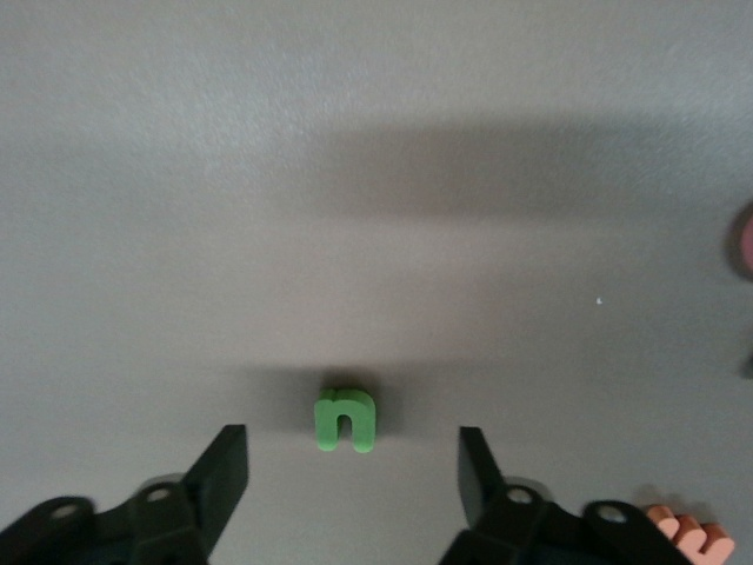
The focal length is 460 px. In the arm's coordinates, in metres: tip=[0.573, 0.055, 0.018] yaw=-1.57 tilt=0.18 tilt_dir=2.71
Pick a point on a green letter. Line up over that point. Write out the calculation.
Green letter: at (335, 405)
Where the gripper would land: (357, 435)
Offset right in the image ≈ -0.008 m
Offset up in the image ≈ 0.014 m
Image right, in the arm's axes = (cos(yaw), sin(yaw)) = (cos(-1.57), sin(-1.57)) = (0.001, -1.000)
Image up, in the arm's axes = (-sin(yaw), cos(yaw)) = (1.000, 0.001)
Move = offset right × image right + offset up × image up = -0.008 × (0.001, -1.000) + 0.014 × (1.000, 0.001) = (0.014, 0.008) m
Goal = tip + move = (0.573, 0.055) + (0.014, 0.008) = (0.587, 0.063) m
Length of the move = √(0.014² + 0.008²) = 0.016 m
Lined up to begin with (within 0.02 m)? 0.016 < 0.02, so yes
